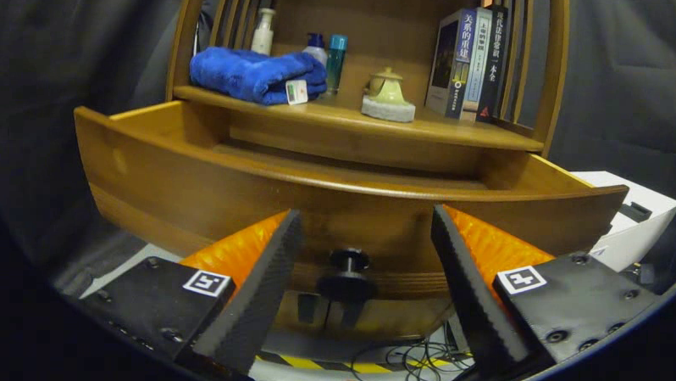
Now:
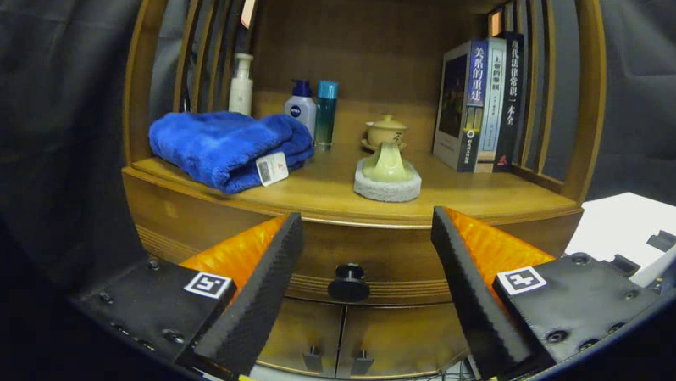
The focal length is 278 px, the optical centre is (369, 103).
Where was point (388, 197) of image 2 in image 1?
[389, 116]
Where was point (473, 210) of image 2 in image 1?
[454, 132]
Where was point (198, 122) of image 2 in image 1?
[234, 55]
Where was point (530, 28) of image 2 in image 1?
[514, 4]
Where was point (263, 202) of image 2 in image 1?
[288, 115]
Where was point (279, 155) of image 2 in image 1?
[302, 82]
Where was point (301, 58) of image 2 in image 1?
[316, 16]
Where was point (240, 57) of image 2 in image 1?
[264, 11]
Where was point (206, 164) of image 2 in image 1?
[249, 79]
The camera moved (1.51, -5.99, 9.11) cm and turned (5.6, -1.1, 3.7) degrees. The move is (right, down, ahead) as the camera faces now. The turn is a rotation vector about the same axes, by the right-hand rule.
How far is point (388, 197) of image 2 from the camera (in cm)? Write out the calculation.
Same point in image 1: (389, 116)
Lens distortion: too large to triangulate
Depth ≈ 27.9 cm
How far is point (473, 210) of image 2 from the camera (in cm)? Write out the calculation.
Same point in image 1: (454, 132)
Lens distortion: too large to triangulate
Depth ≈ 26.8 cm
